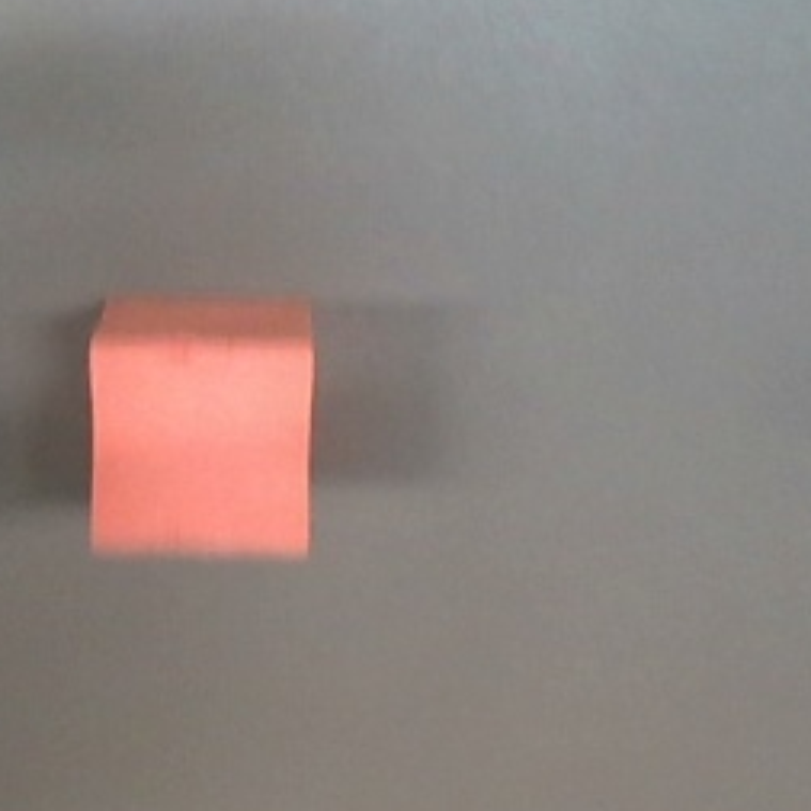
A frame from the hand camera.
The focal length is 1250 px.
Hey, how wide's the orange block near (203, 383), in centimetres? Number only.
5.9

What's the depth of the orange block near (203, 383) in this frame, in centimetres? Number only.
33.6

